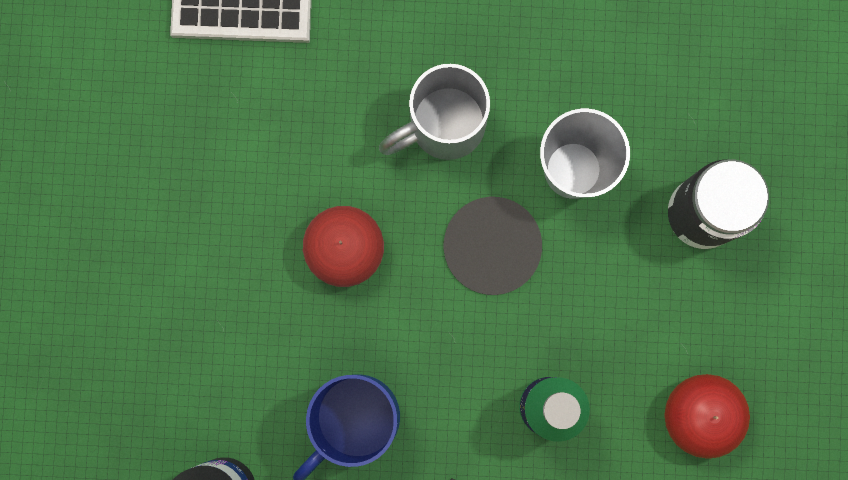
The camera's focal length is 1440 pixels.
In this image, the depth of the coaster near (492,245) is roughly 4.4ft.
The range from the camera to the cup near (584,154) is 4.4ft.
In this image, the depth of the mug near (444,114) is roughly 4.4ft.
In camera coordinates, the spot at (549,391) has a depth of 4.0ft.
The camera sees the spot at (442,133) at a depth of 4.4ft.
The actual distance between the spot at (549,391) and the cup near (584,154) is close to 0.8ft.
